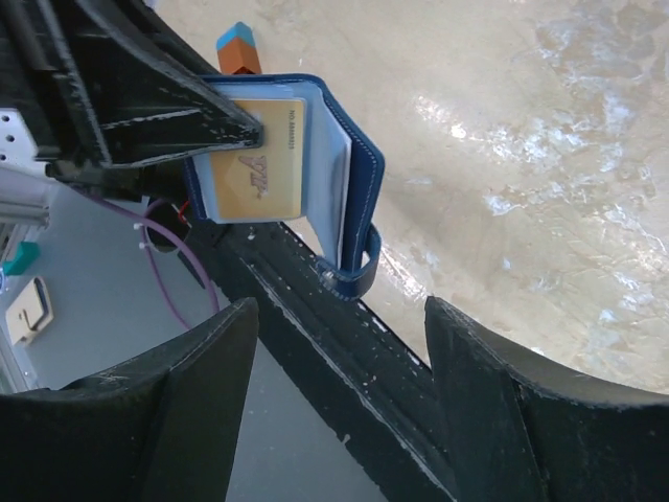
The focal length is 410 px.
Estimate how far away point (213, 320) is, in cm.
11.8
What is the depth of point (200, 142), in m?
0.220
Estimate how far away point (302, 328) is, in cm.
41.3
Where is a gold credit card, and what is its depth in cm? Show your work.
Location: (258, 180)
Edge pixels: (210, 159), (302, 159)
Apparent size = 302 − 210 = 92 px
Physical size ≈ 5.3 cm
Depth = focal length × physical size ÷ apparent size = 410 × 5.3 ÷ 92 = 23.6 cm
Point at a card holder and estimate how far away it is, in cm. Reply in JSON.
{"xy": [345, 281], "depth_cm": 21.1}
